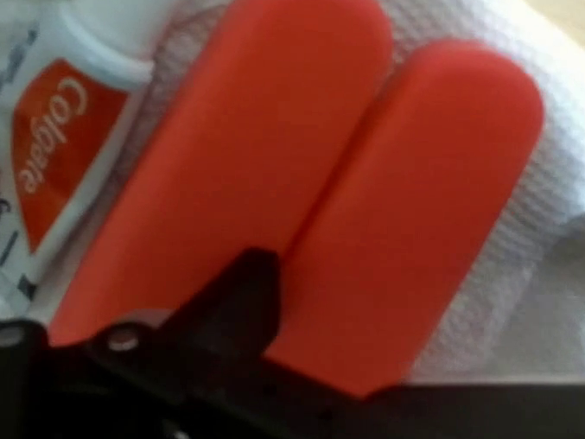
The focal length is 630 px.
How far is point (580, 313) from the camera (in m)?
0.180
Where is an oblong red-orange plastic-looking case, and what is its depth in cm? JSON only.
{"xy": [294, 61], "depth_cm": 13.2}
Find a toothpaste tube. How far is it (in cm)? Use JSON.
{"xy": [17, 165], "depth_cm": 14.6}
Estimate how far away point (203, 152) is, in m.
0.135
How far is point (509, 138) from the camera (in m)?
0.144
